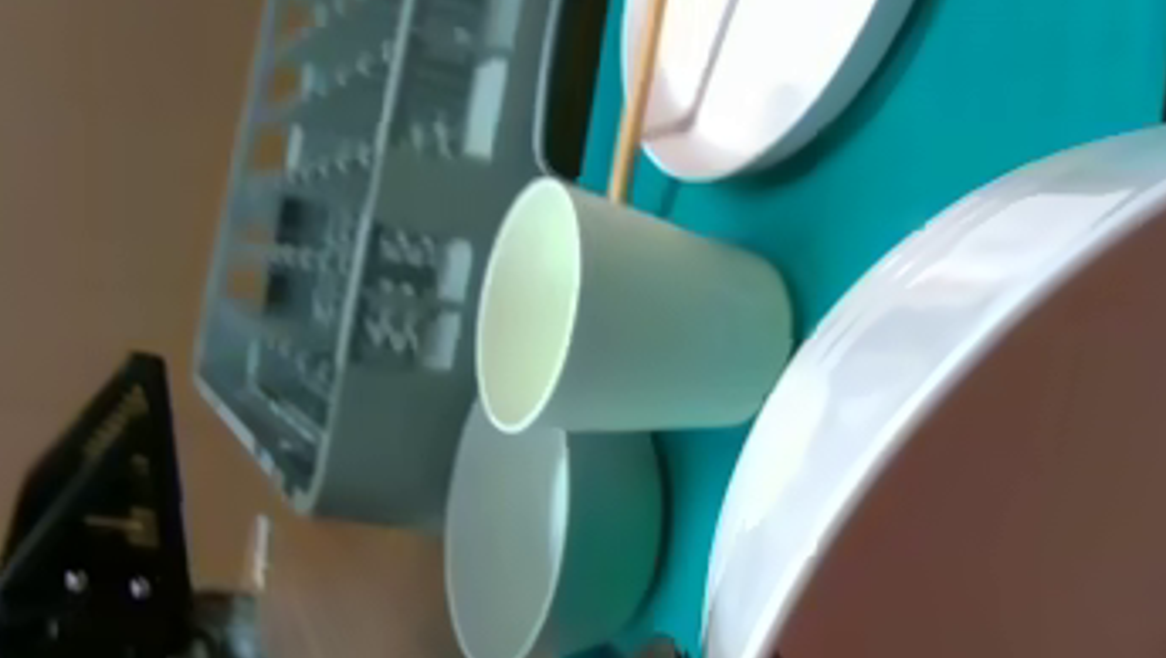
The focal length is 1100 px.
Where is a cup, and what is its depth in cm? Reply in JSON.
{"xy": [635, 313], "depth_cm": 31.2}
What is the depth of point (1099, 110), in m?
0.266
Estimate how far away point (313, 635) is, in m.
0.809
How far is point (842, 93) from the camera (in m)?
0.338
